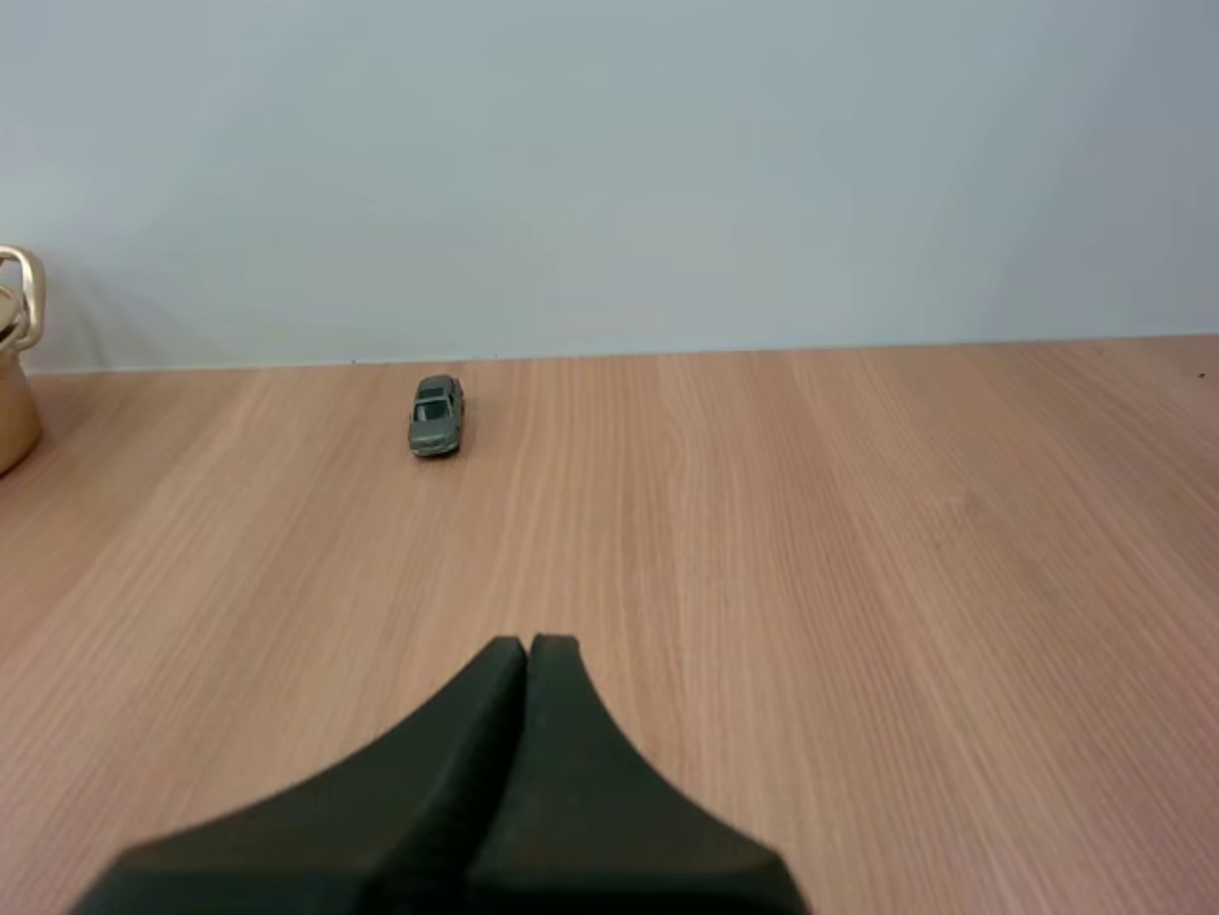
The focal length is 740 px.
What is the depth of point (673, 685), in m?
0.266
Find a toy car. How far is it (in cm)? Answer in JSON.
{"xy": [437, 414], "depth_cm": 40.3}
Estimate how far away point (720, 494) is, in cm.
35.8
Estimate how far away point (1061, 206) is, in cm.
42.9
